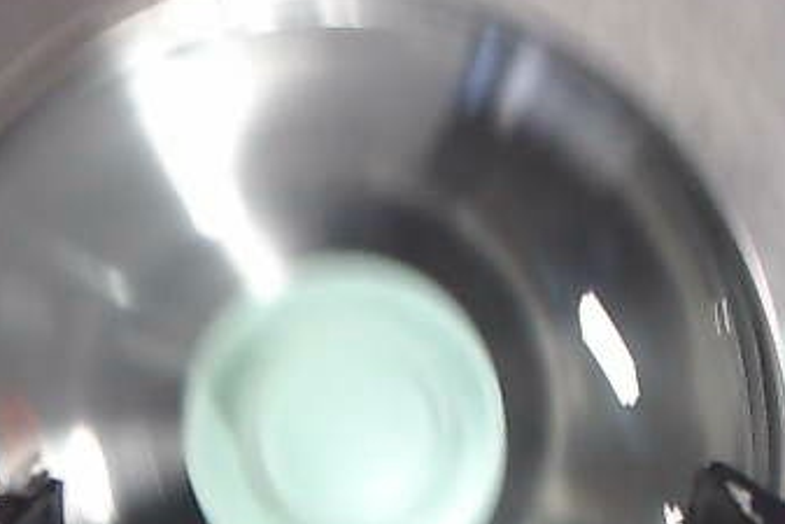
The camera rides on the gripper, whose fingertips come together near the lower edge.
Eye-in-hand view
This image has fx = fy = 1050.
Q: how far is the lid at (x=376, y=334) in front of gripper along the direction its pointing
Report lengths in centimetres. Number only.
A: 2.7
